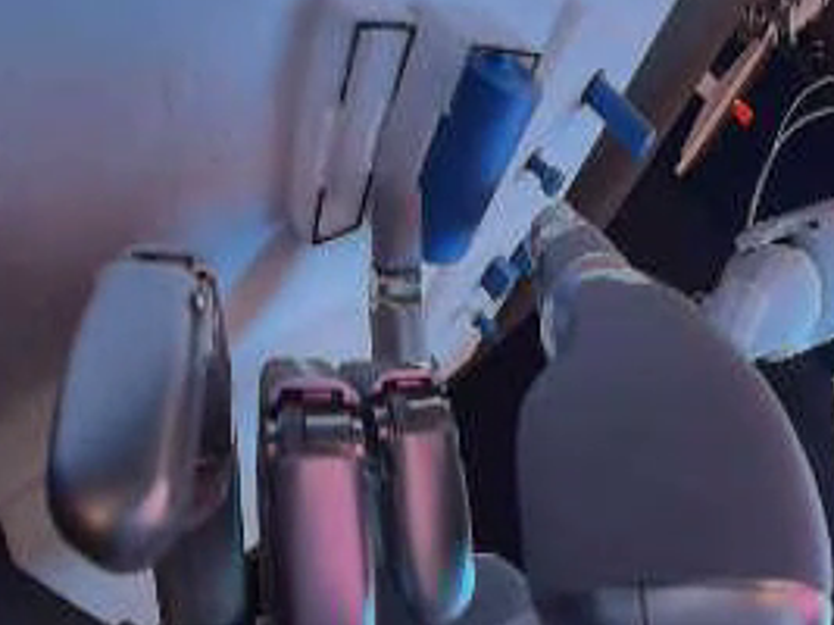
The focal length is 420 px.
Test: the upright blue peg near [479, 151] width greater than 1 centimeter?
yes
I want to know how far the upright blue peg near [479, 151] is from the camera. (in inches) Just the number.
4.7
